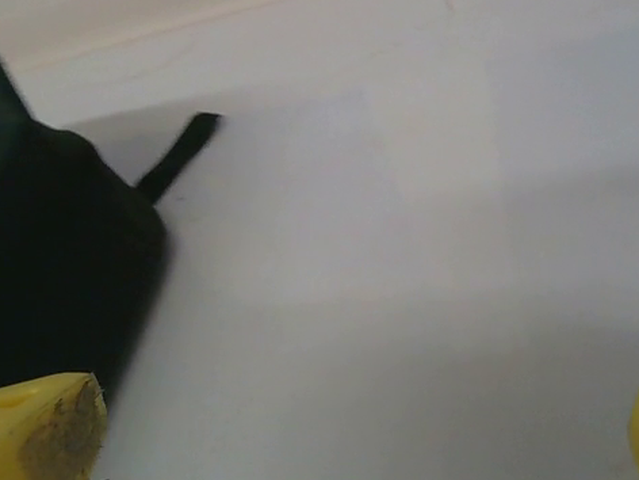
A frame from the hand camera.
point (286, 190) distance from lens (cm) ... 28.7
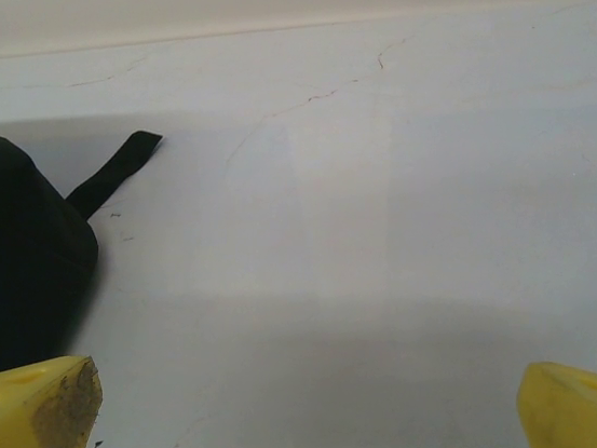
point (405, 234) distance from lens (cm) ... 21.4
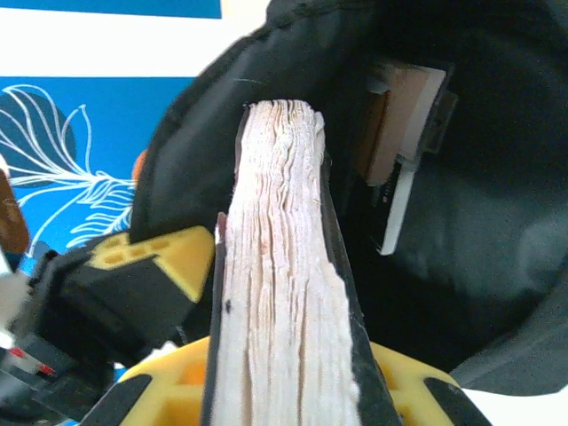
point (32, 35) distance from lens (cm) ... 57.8
